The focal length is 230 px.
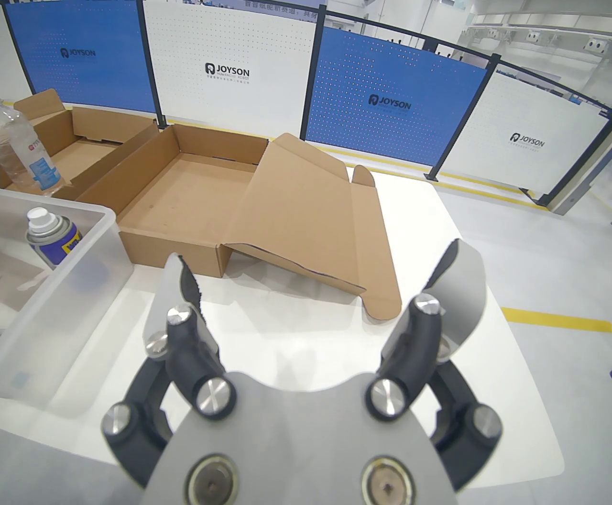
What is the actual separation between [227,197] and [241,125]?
228.0 cm

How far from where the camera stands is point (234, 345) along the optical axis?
0.264 meters

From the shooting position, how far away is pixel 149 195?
1.343 ft

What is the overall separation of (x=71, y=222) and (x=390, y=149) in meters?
2.625

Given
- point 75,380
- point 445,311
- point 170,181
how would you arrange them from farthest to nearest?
point 170,181
point 75,380
point 445,311

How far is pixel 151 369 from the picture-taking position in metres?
0.077

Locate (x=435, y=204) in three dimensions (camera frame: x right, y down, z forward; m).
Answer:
(0.313, -0.092, 0.539)

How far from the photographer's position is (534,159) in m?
2.206

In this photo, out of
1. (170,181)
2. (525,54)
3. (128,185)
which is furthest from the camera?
(525,54)

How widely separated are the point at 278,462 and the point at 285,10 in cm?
258.1

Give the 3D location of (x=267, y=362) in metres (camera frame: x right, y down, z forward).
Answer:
(-0.042, 0.135, 0.257)

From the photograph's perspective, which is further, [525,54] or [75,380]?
[525,54]

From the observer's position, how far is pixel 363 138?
233.5 cm

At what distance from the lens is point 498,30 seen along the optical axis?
6.810ft

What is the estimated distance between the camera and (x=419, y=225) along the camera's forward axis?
1.564ft

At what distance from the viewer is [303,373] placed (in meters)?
0.255

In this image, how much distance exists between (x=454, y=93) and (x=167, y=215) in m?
2.543

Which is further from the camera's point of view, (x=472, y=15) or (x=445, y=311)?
(x=472, y=15)

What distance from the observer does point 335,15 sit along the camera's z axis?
1.700m

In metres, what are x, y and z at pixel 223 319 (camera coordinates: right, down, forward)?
(-0.101, 0.095, 0.282)

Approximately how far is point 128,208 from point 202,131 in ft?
0.738

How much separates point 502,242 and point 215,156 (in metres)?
2.278

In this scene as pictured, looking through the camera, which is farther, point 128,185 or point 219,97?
point 219,97
